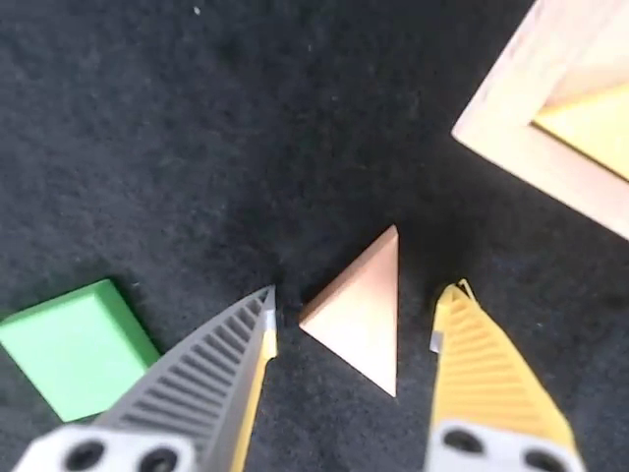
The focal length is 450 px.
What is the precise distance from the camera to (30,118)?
0.340ft

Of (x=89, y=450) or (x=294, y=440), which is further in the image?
(x=294, y=440)

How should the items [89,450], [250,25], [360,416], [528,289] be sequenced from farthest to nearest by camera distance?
[360,416], [528,289], [250,25], [89,450]

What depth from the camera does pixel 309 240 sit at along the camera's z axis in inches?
4.52

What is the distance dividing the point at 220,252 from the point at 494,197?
0.226 feet

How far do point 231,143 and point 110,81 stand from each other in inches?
1.15

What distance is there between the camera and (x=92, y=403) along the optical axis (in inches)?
5.07

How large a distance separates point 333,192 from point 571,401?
0.300 feet

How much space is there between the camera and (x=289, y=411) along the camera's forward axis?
136mm

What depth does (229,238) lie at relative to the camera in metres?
0.116

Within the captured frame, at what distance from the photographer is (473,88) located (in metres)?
0.096

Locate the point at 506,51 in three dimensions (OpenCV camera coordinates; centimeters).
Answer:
(4.2, -3.7, 9.3)

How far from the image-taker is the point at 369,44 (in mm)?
93

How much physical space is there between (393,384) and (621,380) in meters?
0.061

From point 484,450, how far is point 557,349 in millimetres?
64

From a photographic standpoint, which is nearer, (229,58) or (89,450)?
(89,450)

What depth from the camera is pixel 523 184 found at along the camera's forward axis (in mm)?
104

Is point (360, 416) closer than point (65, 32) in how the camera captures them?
No

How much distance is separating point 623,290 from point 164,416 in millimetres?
111

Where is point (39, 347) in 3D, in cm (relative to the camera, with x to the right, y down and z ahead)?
(-7.2, 3.2, 12.2)

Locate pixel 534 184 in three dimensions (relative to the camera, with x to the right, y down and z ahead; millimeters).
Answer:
(52, -10, 102)

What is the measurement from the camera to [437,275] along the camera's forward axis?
116 millimetres

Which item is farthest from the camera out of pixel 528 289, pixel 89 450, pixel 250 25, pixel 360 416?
pixel 360 416
